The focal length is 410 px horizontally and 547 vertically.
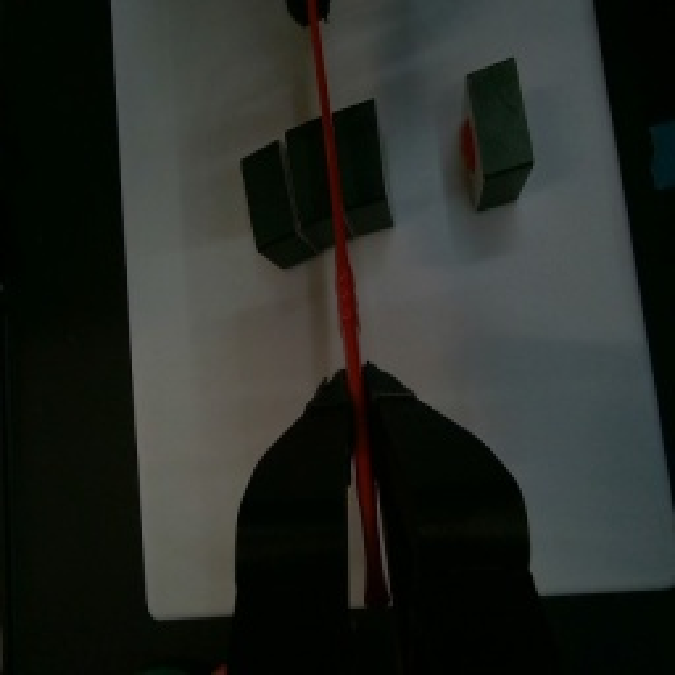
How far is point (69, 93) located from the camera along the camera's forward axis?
0.921 ft

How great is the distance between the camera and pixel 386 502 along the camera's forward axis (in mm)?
110

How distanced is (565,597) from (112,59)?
356 millimetres

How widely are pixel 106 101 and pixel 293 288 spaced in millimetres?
167

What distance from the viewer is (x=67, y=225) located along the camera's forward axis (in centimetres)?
27.5

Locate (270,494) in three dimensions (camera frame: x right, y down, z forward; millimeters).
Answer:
(-13, 21, 75)

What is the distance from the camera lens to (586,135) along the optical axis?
7.90 inches

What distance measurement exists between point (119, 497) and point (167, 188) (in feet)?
0.48

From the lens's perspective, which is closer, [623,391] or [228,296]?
[623,391]

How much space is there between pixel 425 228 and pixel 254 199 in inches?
3.48

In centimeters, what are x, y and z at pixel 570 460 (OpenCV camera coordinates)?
(10.9, 4.3, 19.2)

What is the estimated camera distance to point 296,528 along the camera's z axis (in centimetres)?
7.1

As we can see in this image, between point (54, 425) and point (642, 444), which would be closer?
point (642, 444)

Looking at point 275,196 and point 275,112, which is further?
point 275,112

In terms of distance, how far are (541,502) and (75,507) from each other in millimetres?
272

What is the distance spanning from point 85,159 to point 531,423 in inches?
11.78

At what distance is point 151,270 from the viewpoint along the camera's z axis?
0.26m

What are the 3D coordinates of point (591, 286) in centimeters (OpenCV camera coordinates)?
(12.0, -1.9, 19.6)

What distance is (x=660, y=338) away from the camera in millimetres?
188

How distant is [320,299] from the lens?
22.8cm

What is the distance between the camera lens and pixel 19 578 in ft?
0.87
